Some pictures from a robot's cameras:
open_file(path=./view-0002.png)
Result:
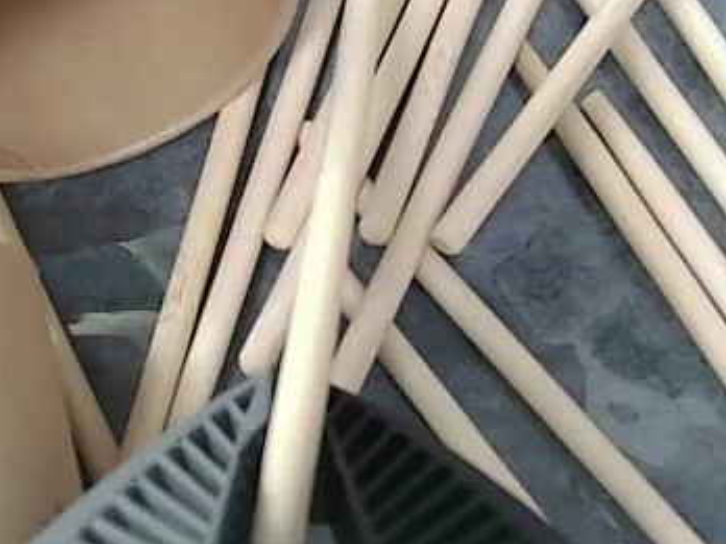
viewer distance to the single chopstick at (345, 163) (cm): 12
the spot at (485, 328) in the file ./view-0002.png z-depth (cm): 15
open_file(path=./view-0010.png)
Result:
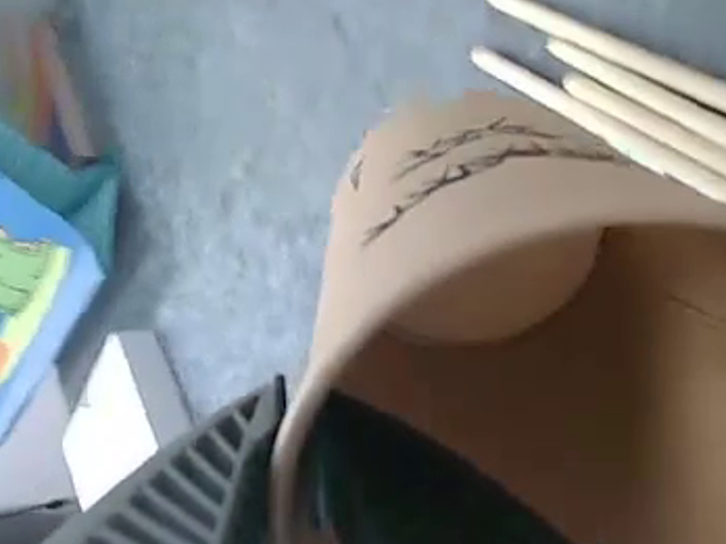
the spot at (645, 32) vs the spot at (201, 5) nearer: spot at (645, 32)
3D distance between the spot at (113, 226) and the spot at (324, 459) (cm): 38
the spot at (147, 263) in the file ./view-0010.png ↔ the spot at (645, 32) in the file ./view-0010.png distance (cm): 32
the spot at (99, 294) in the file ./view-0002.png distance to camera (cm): 16
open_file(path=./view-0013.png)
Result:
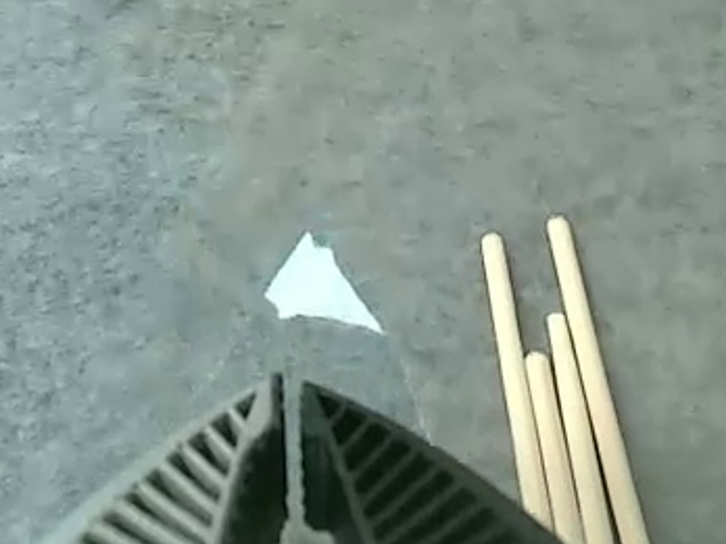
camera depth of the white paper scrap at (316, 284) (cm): 25
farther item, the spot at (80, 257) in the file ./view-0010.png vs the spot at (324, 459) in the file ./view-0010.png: spot at (80, 257) in the file ./view-0010.png
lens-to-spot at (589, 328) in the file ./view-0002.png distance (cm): 16
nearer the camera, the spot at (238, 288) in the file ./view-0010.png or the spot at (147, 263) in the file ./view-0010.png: spot at (238, 288) in the file ./view-0010.png
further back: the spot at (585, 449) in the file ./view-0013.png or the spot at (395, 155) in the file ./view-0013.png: spot at (395, 155) in the file ./view-0013.png
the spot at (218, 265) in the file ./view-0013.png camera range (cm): 26
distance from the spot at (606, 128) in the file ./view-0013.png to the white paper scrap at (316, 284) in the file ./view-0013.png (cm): 9
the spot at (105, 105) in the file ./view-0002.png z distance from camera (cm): 16
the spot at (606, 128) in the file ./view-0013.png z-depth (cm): 26
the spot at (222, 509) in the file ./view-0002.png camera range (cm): 9
